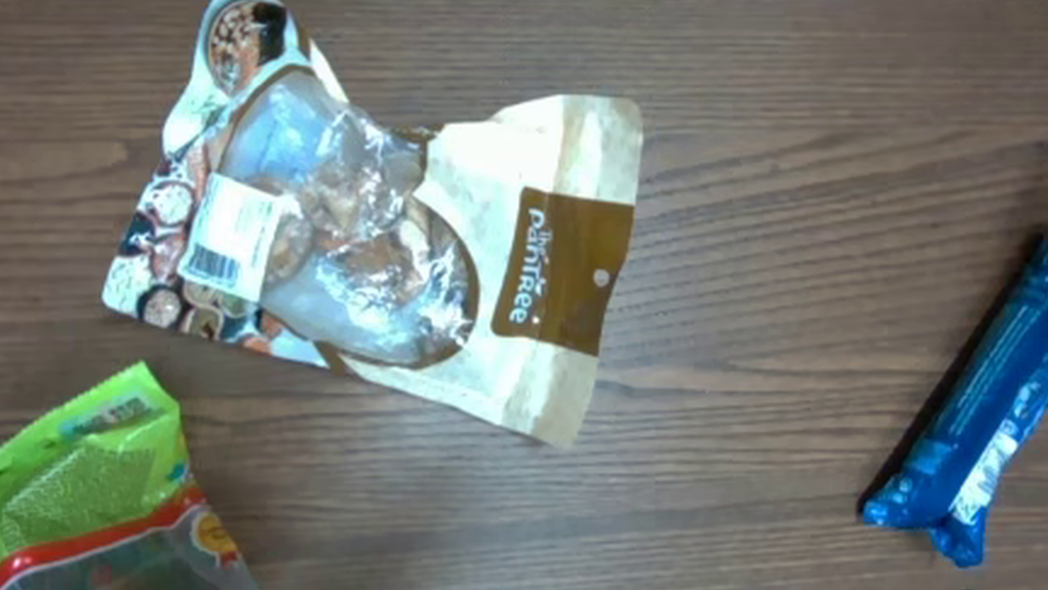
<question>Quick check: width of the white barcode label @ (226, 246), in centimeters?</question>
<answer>About 3.4 centimeters</answer>
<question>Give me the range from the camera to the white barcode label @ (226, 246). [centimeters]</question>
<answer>About 34.1 centimeters</answer>
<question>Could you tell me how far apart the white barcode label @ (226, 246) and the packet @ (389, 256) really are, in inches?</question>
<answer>About 2.8 inches</answer>
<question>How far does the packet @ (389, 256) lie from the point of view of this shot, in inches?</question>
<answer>About 14.0 inches</answer>
